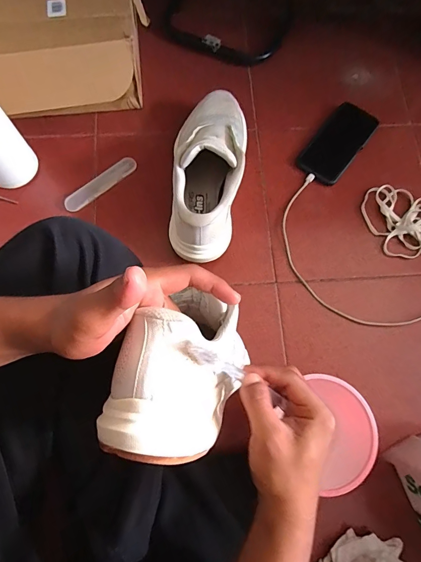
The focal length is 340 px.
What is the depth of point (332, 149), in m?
0.634
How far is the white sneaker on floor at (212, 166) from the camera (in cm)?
54.8
